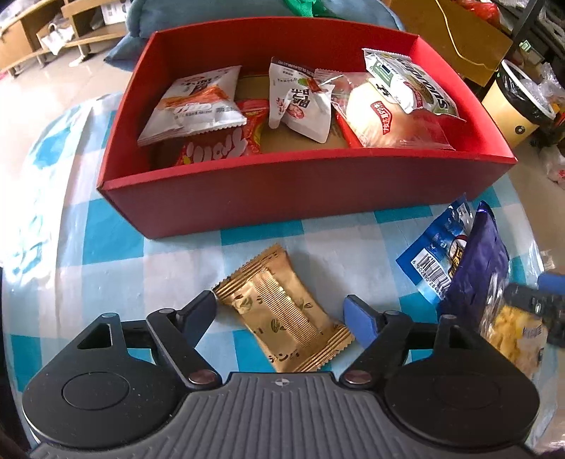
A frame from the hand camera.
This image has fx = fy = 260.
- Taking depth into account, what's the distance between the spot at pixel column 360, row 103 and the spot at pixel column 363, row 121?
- 1.4 cm.
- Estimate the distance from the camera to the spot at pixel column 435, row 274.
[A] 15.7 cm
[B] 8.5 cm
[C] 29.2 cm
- A
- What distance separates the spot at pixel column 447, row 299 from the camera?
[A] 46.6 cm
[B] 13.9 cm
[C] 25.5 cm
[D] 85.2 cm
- B
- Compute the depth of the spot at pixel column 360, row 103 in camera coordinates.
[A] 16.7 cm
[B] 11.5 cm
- A
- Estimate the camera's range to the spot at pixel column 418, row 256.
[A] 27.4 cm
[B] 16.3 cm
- B
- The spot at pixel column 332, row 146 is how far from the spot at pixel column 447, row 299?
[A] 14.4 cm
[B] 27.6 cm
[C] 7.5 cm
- A
